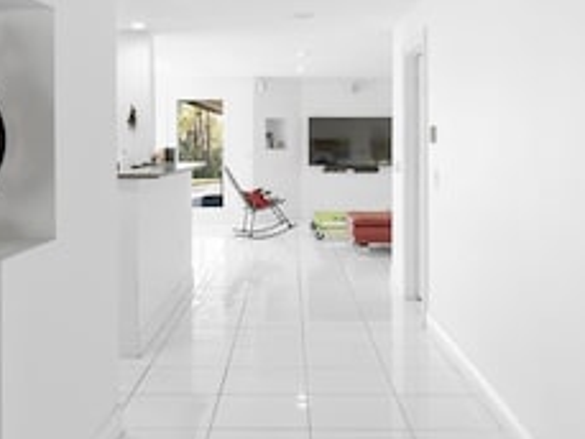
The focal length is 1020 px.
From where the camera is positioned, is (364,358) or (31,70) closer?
(31,70)

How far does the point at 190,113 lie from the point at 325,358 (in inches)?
501

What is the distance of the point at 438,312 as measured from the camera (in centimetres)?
682

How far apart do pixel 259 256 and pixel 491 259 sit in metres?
7.01

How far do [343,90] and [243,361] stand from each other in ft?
37.7

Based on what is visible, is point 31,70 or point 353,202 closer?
point 31,70

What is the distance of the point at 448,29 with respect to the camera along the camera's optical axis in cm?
636

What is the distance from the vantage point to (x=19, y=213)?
3298 mm

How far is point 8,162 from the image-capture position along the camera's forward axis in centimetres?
326

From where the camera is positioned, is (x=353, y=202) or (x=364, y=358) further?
(x=353, y=202)

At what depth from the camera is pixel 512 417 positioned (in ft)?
14.4

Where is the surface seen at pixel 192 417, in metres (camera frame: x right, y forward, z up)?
(-0.47, 4.75, -0.94)

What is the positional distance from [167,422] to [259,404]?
20.8 inches

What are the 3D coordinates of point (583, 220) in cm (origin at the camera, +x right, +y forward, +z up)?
(98, 344, -1)

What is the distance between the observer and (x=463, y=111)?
592 cm

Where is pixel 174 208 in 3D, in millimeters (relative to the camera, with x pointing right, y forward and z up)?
(-975, 8414, 89)

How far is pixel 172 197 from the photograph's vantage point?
8.25 m

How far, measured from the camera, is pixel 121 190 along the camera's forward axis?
641cm

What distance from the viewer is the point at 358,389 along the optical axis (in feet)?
17.5

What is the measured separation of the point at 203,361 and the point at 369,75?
10.6 metres

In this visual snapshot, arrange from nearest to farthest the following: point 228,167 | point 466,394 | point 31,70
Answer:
point 31,70
point 466,394
point 228,167

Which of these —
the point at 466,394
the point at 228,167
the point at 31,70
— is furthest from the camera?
the point at 228,167

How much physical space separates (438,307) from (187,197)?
3.48m
